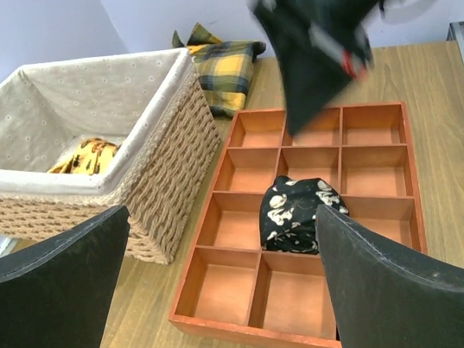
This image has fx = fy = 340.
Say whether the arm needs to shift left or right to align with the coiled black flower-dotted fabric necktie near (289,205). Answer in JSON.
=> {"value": "right"}
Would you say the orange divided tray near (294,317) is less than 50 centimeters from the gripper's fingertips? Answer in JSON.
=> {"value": true}
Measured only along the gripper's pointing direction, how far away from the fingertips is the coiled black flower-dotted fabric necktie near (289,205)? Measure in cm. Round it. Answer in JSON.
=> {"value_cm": 12}
